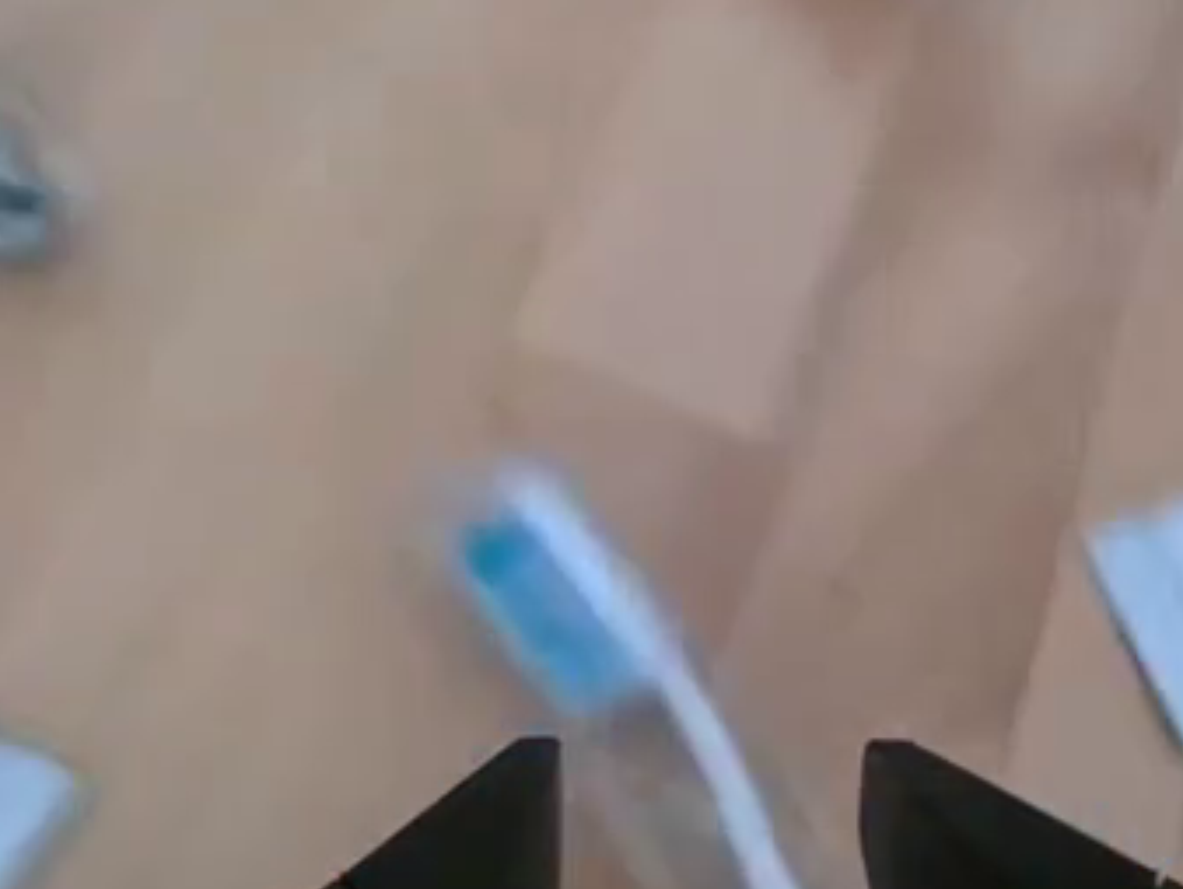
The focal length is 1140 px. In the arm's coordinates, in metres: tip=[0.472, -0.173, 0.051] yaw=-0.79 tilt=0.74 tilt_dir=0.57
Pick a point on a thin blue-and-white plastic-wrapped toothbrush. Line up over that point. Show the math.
Thin blue-and-white plastic-wrapped toothbrush: pixel (677, 803)
Spot straight below the gripper: (628, 870)
Offset right in the image: about 0.007 m
Offset up in the image: about 0.010 m
Image right, in the arm's axes = (cos(yaw), sin(yaw)) = (cos(-0.79), sin(-0.79)) = (0.704, -0.710)
Image up, in the arm's axes = (-sin(yaw), cos(yaw)) = (0.710, 0.704)
Move = offset right * image right + offset up * image up = 0.007 * (0.704, -0.710) + 0.010 * (0.710, 0.704) = (0.012, 0.002) m
Target = tip + move = (0.472, -0.173) + (0.012, 0.002) = (0.484, -0.171) m
Length of the move = sqrt(0.012^2 + 0.002^2) = 0.012 m
Lined up already (within 0.02 m)? 0.012 < 0.02, so yes
